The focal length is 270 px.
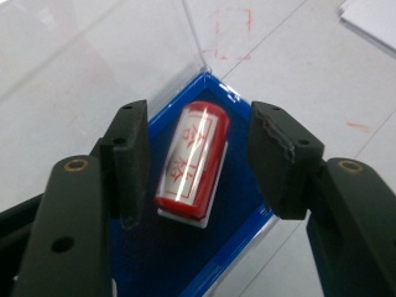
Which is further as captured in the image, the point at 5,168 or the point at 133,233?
the point at 5,168

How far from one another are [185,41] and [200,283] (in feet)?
0.50

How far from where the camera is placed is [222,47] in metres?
0.19

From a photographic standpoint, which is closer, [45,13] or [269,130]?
[269,130]

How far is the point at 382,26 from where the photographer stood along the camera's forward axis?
7.41 inches

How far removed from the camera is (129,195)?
0.274ft

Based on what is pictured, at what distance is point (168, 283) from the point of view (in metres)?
0.13

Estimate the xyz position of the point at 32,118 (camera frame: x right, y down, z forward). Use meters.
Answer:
(-0.109, -0.020, 0.169)

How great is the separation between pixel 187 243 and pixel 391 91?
158mm

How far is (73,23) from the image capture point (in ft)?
0.63

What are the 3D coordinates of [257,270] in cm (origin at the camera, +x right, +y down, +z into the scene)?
(3.1, 6.5, 14.4)

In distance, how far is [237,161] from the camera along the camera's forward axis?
5.79 inches

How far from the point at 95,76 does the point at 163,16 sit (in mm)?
66

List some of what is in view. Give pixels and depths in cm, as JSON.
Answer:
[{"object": "blue tray", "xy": [185, 260], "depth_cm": 13.1}, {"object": "red cylindrical stamp", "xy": [195, 161], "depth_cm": 11.5}]

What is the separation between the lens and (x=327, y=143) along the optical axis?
0.17 m

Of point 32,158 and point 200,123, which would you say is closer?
point 200,123

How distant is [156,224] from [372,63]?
0.561 ft

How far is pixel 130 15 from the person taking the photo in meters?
0.20
